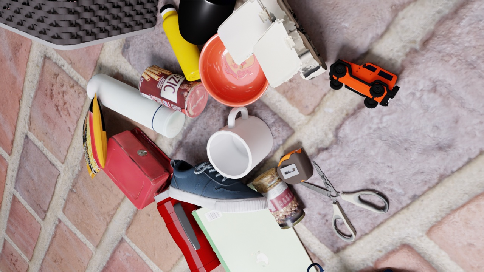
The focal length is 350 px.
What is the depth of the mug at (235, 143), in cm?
63.3
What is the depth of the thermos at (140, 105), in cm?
75.3
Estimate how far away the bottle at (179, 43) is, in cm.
63.9
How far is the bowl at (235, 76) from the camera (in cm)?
60.3
